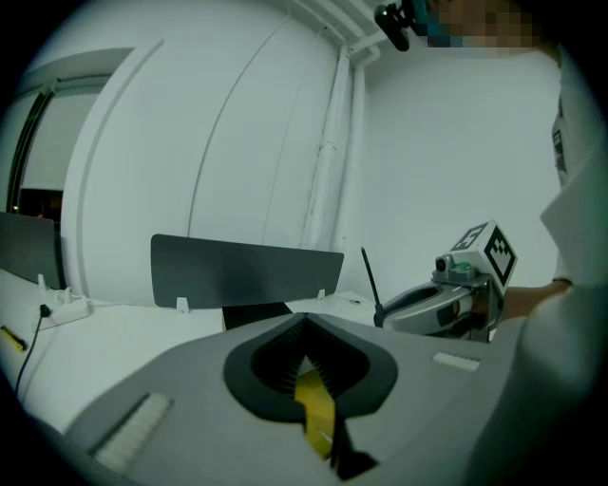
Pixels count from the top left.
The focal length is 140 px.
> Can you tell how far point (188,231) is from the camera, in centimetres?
44.3 cm
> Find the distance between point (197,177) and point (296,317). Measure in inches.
22.9 in
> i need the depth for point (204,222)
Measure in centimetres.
47.4 cm
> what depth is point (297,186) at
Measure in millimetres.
677 mm
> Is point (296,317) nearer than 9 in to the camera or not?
yes
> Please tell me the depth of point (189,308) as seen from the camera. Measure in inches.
14.8 in
